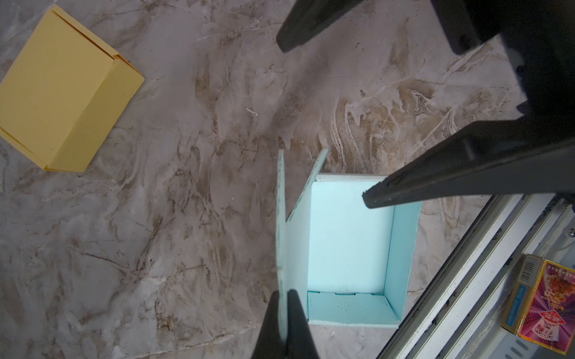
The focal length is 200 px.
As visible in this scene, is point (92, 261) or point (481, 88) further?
point (92, 261)

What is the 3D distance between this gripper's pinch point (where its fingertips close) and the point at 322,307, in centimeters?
17.2

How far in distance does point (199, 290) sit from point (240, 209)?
116 mm

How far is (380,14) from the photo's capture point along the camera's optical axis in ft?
0.849

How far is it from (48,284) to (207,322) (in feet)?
0.757

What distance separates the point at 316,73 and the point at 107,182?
0.313 metres

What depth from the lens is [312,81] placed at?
0.864ft

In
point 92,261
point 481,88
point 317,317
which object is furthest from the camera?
point 92,261

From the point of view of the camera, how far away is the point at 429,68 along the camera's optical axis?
0.840ft

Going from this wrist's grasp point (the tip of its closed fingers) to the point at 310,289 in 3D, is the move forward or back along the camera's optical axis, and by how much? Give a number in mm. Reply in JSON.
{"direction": "forward", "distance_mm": 165}

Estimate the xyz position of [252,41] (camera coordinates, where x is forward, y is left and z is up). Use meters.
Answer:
(0.267, 0.042, 0.182)

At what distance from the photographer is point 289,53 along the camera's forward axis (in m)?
0.265

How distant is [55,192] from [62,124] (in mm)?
107

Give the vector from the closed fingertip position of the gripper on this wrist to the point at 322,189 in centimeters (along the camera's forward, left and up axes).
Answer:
(15.5, -4.8, 4.9)

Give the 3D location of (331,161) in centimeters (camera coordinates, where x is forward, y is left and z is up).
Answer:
(26.2, -6.2, 3.3)

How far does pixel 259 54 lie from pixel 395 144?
20.9 cm

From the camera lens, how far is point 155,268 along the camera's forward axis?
27.4 cm

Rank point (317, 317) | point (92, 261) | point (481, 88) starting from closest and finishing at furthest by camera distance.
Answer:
point (317, 317) < point (481, 88) < point (92, 261)

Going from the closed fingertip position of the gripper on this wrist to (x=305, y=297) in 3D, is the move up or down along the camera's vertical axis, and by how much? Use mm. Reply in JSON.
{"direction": "down", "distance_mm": 64}

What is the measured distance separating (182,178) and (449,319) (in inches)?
15.14

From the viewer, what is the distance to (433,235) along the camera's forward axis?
0.842 ft

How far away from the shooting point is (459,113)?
25.4 centimetres

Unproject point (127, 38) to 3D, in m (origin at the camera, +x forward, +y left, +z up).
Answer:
(0.276, 0.213, 0.192)

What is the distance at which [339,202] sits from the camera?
0.249 metres

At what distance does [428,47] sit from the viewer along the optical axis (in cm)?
25.6

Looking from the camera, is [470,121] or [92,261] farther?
[92,261]
